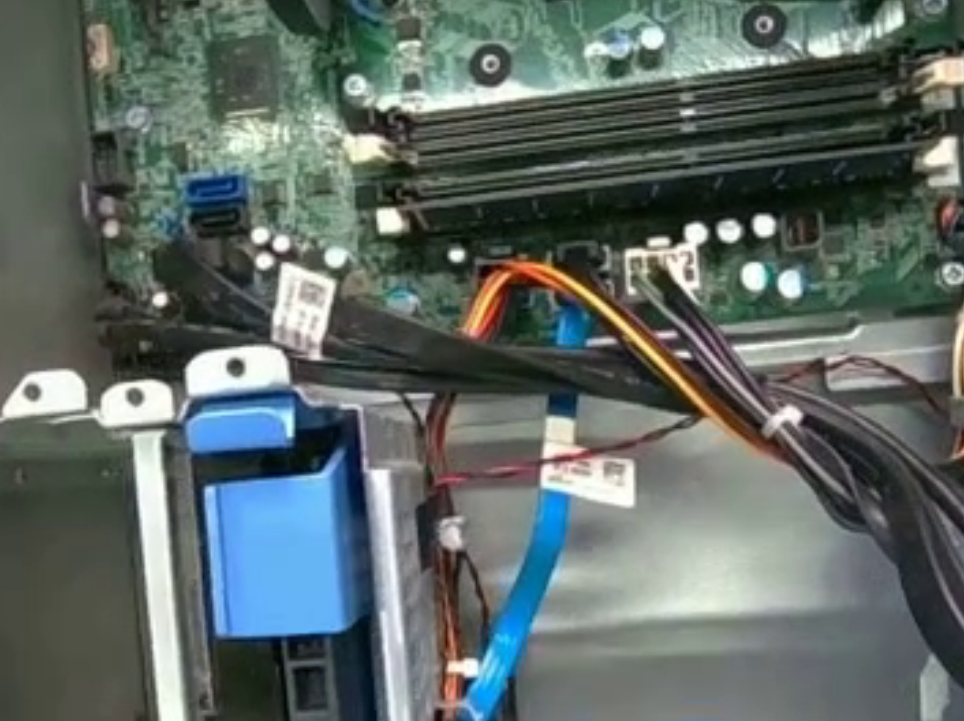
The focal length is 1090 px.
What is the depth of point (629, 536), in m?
0.326
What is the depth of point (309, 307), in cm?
24.7
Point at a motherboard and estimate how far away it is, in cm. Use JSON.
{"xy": [389, 66], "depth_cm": 31.3}
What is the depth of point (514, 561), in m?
0.331
